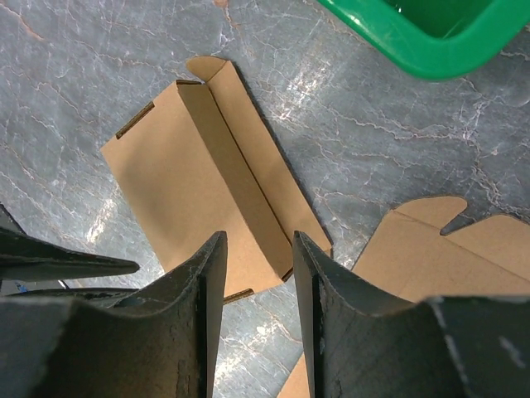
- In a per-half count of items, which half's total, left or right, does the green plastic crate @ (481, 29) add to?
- right
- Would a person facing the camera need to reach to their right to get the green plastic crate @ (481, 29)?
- no
